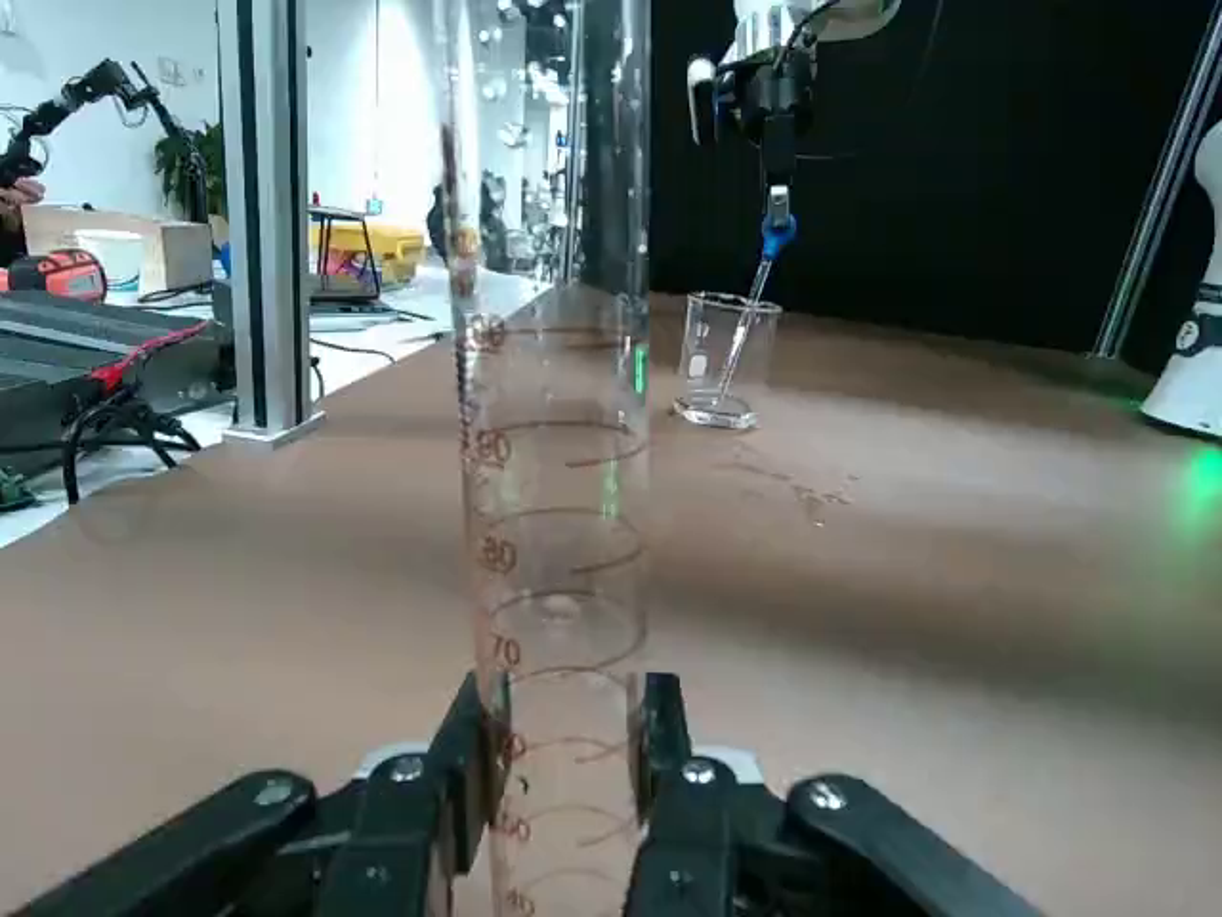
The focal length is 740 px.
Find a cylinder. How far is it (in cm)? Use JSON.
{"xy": [545, 106], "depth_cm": 9.9}
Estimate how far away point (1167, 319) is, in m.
1.440
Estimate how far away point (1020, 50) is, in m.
1.397
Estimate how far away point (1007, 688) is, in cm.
36.1
